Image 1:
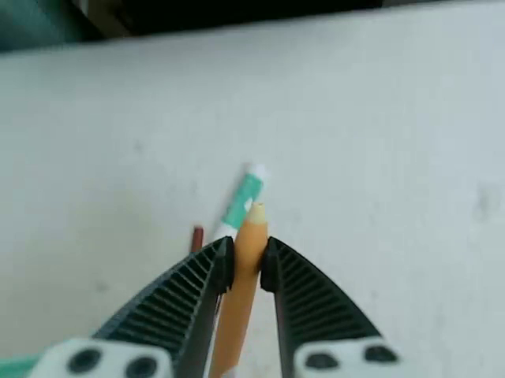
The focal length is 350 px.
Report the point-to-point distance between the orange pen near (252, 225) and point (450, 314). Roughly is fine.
Approximately 23 cm
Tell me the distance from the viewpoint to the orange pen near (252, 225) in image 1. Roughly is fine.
Approximately 13 cm
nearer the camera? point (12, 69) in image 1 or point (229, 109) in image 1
Point (229, 109) in image 1
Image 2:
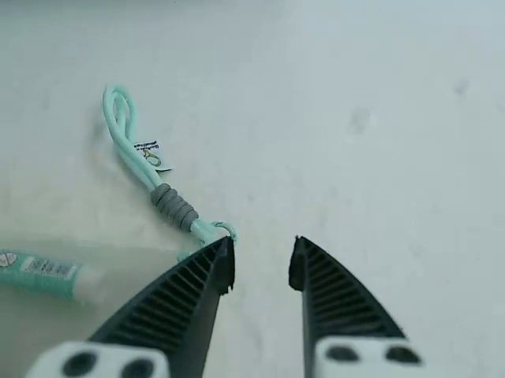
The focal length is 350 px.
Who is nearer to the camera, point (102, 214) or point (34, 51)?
Point (102, 214)
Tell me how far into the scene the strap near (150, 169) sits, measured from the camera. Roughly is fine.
Approximately 26 cm
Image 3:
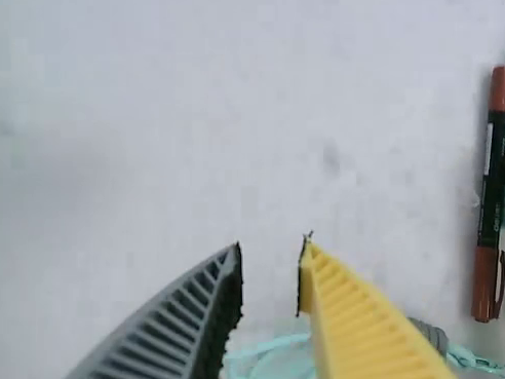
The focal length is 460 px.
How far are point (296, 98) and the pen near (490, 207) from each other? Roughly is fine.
Approximately 12 cm
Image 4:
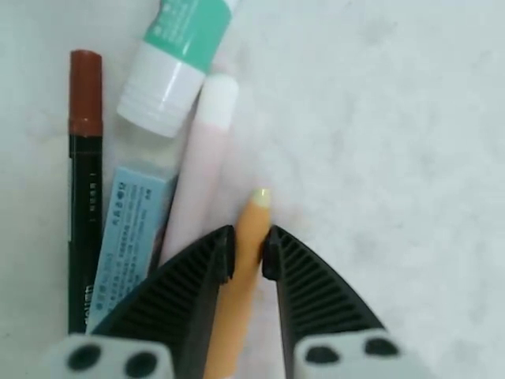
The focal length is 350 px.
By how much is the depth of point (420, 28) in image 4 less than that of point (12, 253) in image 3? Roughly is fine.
13 cm
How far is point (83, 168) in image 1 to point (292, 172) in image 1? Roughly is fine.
Approximately 22 cm
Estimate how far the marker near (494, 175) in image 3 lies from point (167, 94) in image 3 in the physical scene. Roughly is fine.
Approximately 18 cm
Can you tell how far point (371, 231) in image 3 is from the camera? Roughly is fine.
Approximately 25 cm
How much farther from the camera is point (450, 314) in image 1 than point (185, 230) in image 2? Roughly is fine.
4 cm
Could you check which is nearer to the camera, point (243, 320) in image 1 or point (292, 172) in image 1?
Point (243, 320) in image 1
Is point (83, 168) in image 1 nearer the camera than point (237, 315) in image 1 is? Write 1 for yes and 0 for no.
0
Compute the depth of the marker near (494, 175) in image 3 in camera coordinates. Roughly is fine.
Approximately 24 cm
